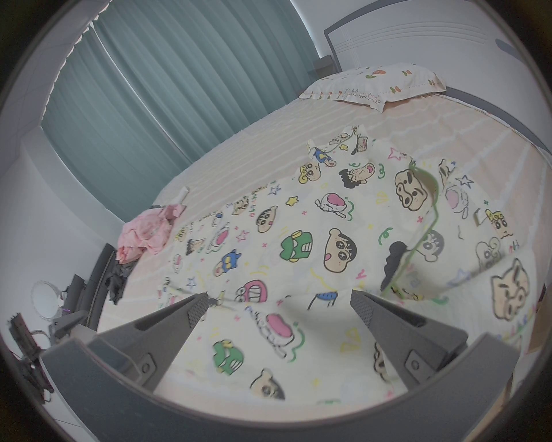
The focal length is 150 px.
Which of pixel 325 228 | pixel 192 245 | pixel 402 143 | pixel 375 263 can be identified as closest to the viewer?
pixel 375 263

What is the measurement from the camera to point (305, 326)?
0.399 feet

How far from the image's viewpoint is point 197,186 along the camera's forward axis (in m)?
0.613

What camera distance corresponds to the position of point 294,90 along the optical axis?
3.779 feet

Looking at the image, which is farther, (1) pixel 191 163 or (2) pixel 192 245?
(1) pixel 191 163

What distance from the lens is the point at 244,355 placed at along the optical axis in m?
0.128

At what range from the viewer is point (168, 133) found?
1.158 meters

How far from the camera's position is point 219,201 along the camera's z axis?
0.393 metres

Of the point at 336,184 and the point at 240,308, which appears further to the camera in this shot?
the point at 336,184

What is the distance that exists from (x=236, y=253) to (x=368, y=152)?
272mm

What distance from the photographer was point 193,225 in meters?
0.361

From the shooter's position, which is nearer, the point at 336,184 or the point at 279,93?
the point at 336,184

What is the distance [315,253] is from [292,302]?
0.064 meters

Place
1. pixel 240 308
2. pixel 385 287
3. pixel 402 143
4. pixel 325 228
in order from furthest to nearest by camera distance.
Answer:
pixel 402 143, pixel 325 228, pixel 240 308, pixel 385 287

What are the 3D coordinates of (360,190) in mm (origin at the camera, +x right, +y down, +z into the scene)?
(125, -45, 199)

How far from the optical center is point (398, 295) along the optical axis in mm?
101

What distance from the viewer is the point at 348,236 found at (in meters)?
0.166

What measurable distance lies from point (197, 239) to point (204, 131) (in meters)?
1.403

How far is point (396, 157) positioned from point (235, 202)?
30.3 cm

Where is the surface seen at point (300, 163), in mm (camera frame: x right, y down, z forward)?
(55, -126, 312)

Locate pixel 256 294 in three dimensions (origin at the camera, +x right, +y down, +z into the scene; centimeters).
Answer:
(-2.4, 9.2, 17.4)

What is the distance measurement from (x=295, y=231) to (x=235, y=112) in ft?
4.849

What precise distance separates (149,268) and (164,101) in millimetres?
1523
